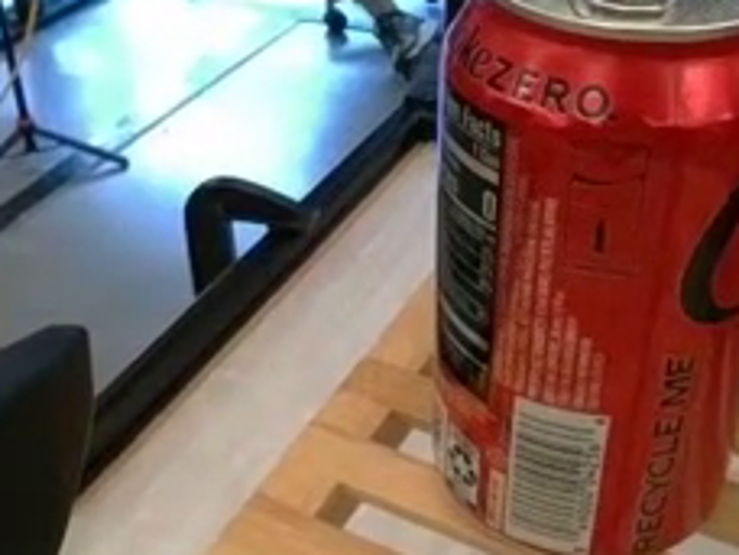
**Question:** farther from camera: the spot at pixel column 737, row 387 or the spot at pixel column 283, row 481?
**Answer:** the spot at pixel column 283, row 481

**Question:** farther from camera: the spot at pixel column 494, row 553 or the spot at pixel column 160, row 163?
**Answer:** the spot at pixel column 160, row 163

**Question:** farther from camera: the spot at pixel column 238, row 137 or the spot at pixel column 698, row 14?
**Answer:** the spot at pixel column 238, row 137

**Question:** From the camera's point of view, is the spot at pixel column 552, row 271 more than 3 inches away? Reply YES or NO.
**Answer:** YES

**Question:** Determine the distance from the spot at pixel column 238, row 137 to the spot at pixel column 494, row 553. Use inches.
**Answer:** ~92.5 inches

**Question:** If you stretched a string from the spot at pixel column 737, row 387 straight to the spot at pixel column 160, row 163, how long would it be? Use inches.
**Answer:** ~90.2 inches

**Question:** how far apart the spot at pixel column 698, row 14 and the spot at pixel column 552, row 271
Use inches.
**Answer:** ~2.0 inches

